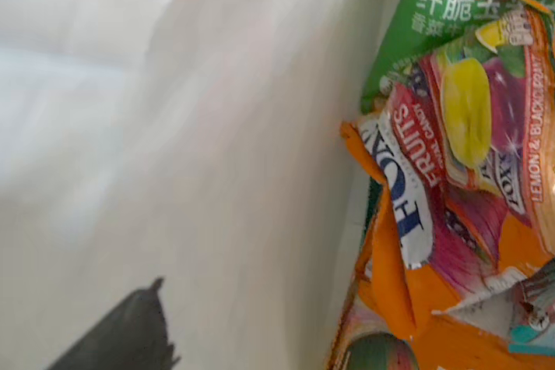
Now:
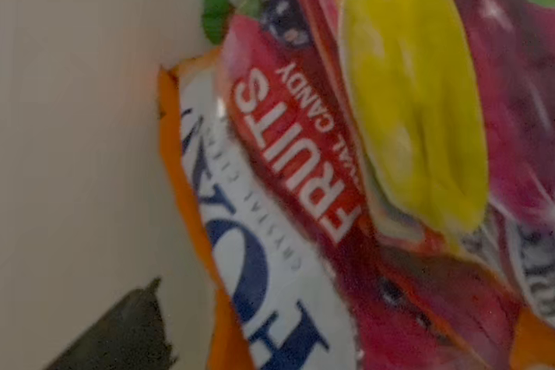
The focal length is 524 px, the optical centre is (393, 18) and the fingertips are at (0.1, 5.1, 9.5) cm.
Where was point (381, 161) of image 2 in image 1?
[452, 137]
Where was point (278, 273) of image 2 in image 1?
[408, 186]
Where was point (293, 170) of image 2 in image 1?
[414, 151]
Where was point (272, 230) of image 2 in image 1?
[407, 169]
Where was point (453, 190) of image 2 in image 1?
[478, 143]
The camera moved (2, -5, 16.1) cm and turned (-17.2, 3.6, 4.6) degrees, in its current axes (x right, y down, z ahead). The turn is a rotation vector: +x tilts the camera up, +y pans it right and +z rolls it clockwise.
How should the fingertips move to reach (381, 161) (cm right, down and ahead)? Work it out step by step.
Same point in image 1: (452, 137)
Lens distortion: small
Without the rotation = (452, 137) rotated by (17.2, -3.6, -4.6) degrees = (421, -26)
Shift in y = -26 - 161 = -187 px
Pixels from centre = -26 - 18 = -44 px
Depth = (focal length * move down - pixels from centre * move ahead) / shift = (524 * (-5) - (-44) * 16.1) / (-187) = (-2620 - (-708.4)) / (-187) = -1911.6 / (-187) = 10.2 cm
Right of the camera ~ -0.2 cm
Down from the camera ~ 2.6 cm
From the fingertips = (right, down, depth) - fingertips = (-0.2, 2.6, 10.2) - (0.1, 5.1, 9.5) = (-0.3, -2.5, 0.7) cm
Between the fingers? no
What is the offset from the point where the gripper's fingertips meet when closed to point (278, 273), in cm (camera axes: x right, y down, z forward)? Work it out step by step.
Same point in image 1: (408, 186)
Lens distortion: small
Without the rotation = (408, 186) rotated by (17.2, -3.6, -4.6) degrees = (382, 23)
Shift in y = 23 - 273 = -250 px
Pixels from centre = 23 - 18 = 5 px
Depth = (focal length * move down - pixels from centre * move ahead) / shift = (524 * (-5) - 5 * 16.1) / (-250) = (-2620 - 80.5) / (-250) = -2700.5 / (-250) = 10.8 cm
Right of the camera ~ -2.4 cm
Down from the camera ~ 4.9 cm
From the fingertips = (right, down, depth) - fingertips = (-2.4, 4.9, 10.8) - (0.1, 5.1, 9.5) = (-2.5, -0.2, 1.3) cm
Between the fingers? maybe
